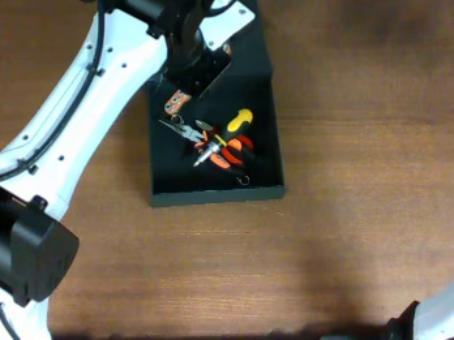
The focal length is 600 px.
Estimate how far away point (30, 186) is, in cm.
45.1
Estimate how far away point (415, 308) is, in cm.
70.3
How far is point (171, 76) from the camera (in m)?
0.69
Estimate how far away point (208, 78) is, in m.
0.68
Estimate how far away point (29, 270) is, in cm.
46.2
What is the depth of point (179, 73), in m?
0.68
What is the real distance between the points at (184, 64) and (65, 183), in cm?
23.1
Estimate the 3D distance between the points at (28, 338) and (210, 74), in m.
0.34
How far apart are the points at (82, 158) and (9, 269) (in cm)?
11.0
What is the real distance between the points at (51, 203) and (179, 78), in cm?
27.1
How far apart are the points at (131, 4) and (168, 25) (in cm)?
3.8
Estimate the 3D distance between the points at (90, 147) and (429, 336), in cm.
44.1
